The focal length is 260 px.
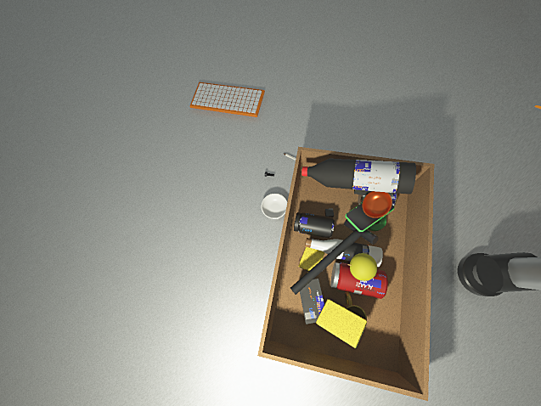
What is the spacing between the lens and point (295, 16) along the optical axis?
1237 mm

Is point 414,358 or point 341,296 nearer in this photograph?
point 414,358

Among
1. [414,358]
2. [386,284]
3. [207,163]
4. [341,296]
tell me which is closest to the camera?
[414,358]

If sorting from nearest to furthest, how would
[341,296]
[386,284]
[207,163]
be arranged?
1. [386,284]
2. [341,296]
3. [207,163]

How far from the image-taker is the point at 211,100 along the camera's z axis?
3.653ft

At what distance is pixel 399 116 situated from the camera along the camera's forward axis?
101.5cm

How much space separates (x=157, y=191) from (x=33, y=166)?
59.4cm

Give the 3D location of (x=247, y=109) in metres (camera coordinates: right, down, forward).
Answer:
(-0.094, -0.388, 1.084)

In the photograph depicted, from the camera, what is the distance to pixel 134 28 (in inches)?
52.31

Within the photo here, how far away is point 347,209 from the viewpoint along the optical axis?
920mm

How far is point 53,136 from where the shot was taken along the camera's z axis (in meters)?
1.166

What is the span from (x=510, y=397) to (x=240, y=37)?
161.1 centimetres

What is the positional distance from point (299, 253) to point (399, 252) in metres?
0.325

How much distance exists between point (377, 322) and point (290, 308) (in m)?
0.268

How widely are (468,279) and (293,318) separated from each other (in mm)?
538

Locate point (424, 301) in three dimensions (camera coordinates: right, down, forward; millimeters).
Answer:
(391, 249, 667)

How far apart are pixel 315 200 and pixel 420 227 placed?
338 mm

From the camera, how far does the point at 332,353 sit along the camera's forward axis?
2.583 ft

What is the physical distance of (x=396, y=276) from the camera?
0.836 meters

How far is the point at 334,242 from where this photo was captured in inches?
32.05

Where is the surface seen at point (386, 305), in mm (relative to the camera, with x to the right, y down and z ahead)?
(361, 317, 813)

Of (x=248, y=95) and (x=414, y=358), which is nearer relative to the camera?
(x=414, y=358)
